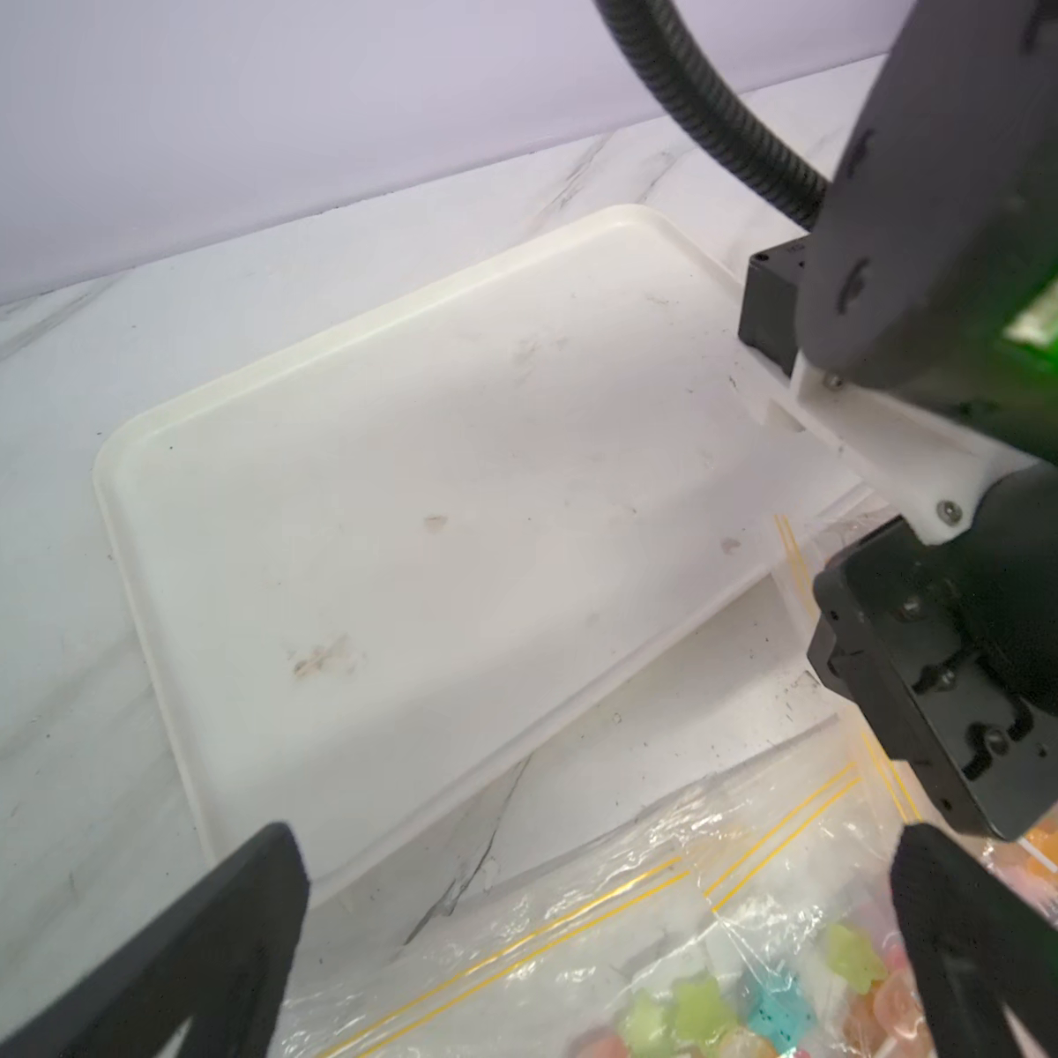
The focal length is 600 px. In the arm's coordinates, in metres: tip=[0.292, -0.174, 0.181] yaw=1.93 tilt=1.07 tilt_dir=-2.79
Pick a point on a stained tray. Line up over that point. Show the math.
Stained tray: at (159, 512)
Spot straight below the gripper: (600, 916)
Error right in the picture ≈ -0.230 m
Error up in the picture ≈ 0.166 m
Picture right, in the arm's axes = (cos(yaw), sin(yaw)) = (cos(1.93), sin(1.93)) = (-0.352, 0.936)
Picture up, in the arm's axes = (-sin(yaw), cos(yaw)) = (-0.936, -0.352)
Move = error right × picture right + error up × picture up = -0.230 × (-0.352, 0.936) + 0.166 × (-0.936, -0.352) = (-0.074, -0.274) m
Goal = tip + move = (0.292, -0.174) + (-0.074, -0.274) = (0.218, -0.448) m
Distance to move = √((-0.074)² + (-0.274)²) = 0.284 m
Already lined up (within 0.02 m)? 0.284 ≥ 0.02, so no
